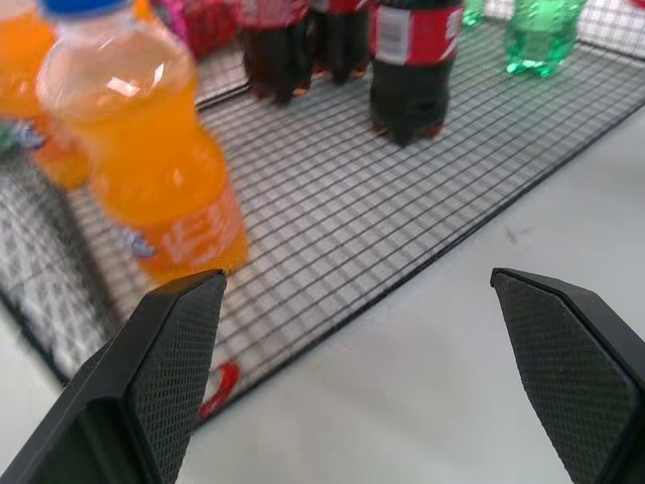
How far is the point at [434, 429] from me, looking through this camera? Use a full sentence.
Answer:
The z-distance from the camera to the point at [434, 429] is 17.6 centimeters.
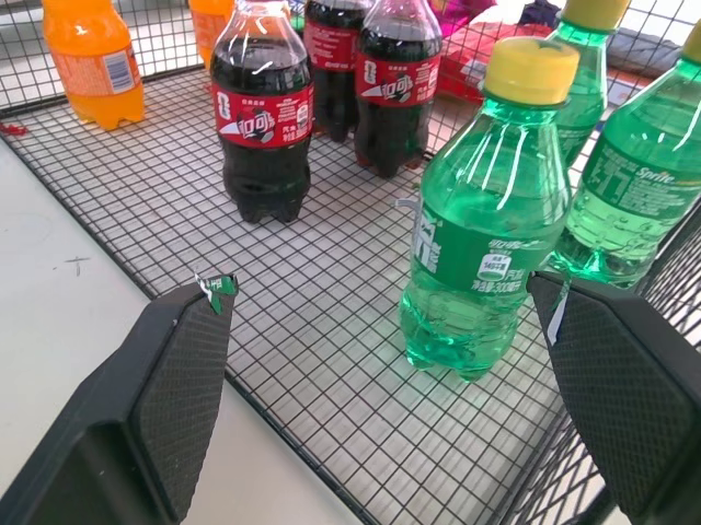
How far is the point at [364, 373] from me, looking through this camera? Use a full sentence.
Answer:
The z-distance from the camera to the point at [364, 373] is 24.1 centimeters.
